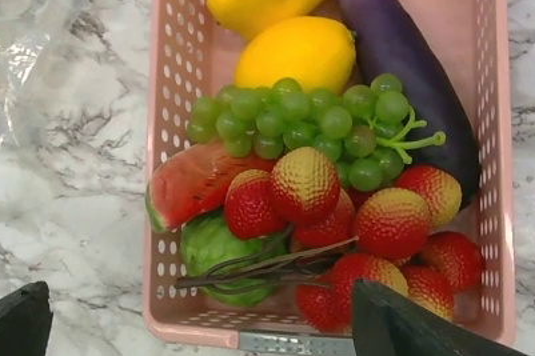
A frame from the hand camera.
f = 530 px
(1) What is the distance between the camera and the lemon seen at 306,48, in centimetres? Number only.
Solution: 32.6
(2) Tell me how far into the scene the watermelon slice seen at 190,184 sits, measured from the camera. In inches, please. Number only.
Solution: 12.4
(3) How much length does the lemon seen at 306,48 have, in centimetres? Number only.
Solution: 7.2
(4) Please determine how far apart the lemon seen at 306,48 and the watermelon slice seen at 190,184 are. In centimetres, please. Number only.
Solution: 11.3
